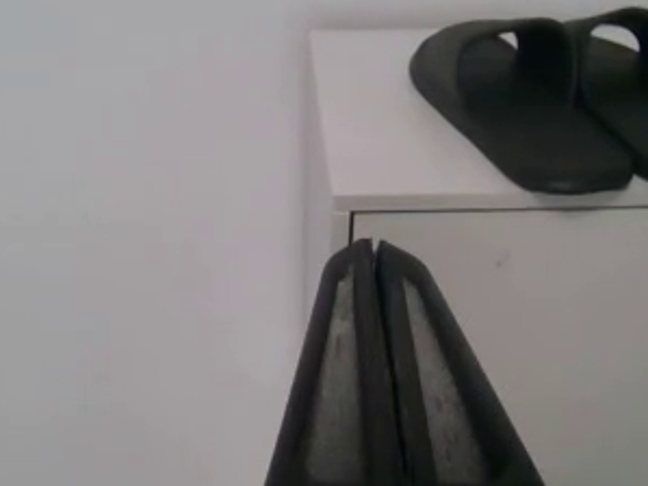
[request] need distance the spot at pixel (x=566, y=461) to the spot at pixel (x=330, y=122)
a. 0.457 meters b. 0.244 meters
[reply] b
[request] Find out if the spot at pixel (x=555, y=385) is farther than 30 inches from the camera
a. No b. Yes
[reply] a
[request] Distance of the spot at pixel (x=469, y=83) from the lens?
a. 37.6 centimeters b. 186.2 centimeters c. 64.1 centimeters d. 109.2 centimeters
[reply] a
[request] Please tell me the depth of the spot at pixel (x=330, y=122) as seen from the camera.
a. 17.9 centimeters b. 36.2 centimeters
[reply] b
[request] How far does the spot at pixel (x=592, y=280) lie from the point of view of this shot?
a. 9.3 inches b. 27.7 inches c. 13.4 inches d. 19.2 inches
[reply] c
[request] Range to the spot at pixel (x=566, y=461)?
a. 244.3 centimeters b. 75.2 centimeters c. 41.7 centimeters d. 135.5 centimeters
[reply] c
